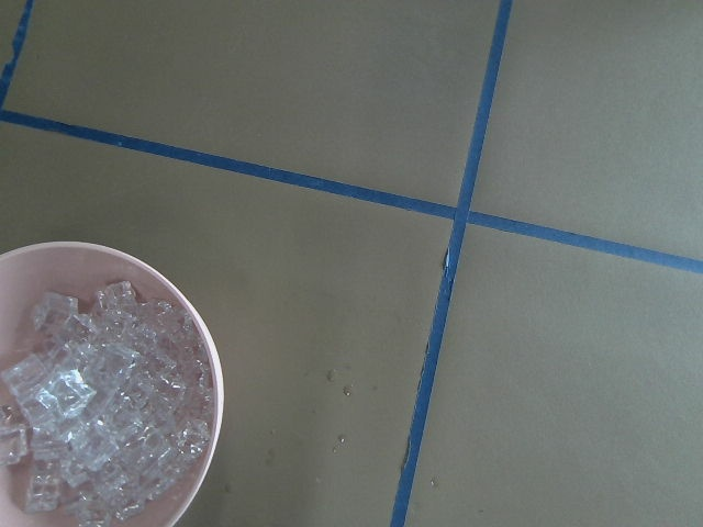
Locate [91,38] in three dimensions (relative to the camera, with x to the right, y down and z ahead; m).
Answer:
(-0.225, -0.192, 0.436)

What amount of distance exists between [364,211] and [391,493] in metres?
0.221

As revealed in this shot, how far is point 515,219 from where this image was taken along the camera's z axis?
1.353ft

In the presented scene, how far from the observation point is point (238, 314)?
40.6 centimetres

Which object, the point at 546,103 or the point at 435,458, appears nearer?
the point at 435,458

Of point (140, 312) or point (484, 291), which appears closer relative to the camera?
point (140, 312)

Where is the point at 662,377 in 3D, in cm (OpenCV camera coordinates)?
(24.3, 9.0, 39.6)

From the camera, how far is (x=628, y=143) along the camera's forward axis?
1.374ft

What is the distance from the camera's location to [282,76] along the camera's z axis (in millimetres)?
430

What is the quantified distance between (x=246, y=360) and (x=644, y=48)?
16.56 inches

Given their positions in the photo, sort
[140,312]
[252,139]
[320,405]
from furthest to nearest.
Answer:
[252,139] > [320,405] > [140,312]

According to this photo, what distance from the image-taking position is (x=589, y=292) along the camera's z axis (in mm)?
405

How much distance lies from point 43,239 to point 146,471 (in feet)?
0.683

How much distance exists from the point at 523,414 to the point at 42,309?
1.211 feet

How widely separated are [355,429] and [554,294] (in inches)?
7.48

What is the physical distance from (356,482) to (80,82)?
40.0cm

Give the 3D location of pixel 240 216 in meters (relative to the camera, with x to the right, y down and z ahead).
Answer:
(-0.092, -0.037, 0.416)

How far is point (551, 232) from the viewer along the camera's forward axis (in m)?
0.410

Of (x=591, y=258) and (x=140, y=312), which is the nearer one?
(x=140, y=312)

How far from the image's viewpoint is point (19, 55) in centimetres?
43.5

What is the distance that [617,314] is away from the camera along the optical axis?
15.85 inches

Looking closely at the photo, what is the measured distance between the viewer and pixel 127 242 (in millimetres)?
414

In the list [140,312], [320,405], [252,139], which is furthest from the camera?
[252,139]
